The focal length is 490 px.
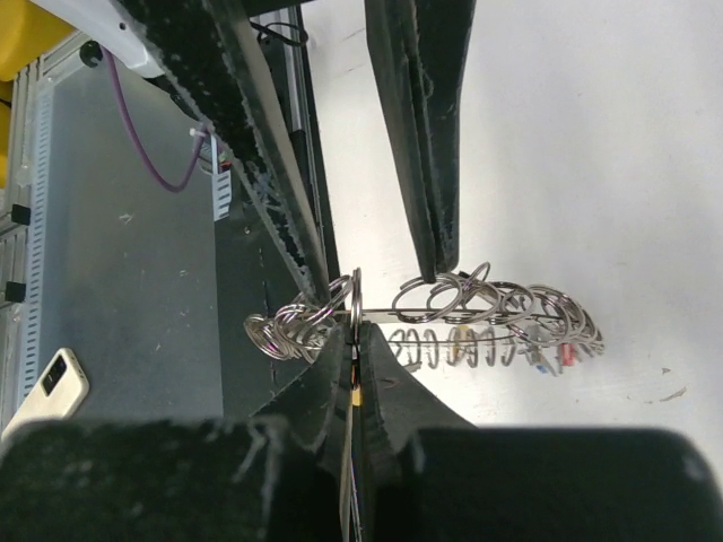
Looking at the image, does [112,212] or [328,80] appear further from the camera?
[112,212]

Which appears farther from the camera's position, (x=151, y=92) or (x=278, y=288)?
(x=151, y=92)

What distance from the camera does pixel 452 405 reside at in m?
0.39

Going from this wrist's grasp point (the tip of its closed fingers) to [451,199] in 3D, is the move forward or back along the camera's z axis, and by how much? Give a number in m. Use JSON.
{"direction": "back", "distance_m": 0.043}

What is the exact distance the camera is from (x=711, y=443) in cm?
30.4

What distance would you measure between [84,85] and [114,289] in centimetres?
36.2

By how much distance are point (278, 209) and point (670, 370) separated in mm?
325

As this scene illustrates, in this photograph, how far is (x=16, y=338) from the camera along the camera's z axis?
0.70m

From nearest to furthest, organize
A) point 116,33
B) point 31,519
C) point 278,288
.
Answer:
point 31,519, point 116,33, point 278,288

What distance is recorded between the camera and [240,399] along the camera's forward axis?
486mm

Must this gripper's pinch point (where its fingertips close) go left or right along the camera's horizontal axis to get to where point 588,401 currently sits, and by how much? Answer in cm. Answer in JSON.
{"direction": "right", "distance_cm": 16.1}

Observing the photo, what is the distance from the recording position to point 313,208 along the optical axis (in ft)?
1.61

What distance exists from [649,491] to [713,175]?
0.39 meters

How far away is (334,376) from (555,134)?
36.0 cm

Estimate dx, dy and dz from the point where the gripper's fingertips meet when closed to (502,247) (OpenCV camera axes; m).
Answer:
(0.115, -0.038, 0.245)

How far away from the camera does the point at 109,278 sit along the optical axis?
0.63 metres

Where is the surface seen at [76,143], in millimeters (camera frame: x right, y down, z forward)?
(-430, -192, 731)

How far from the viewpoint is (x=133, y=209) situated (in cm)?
63.2

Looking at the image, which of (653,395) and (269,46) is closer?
(653,395)

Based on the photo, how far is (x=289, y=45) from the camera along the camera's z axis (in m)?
0.54

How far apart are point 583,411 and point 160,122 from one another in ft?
1.96

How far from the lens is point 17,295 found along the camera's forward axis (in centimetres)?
70.7

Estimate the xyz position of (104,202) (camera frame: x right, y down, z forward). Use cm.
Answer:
(-35.3, -9.4, 66.6)

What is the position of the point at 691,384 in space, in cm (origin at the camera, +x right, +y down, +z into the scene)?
(21.6, 7.4, 31.6)

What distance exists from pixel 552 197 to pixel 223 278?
1.120 ft

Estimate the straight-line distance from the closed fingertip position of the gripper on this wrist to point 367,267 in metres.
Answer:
0.30

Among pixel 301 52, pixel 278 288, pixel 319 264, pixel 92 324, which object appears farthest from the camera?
pixel 92 324
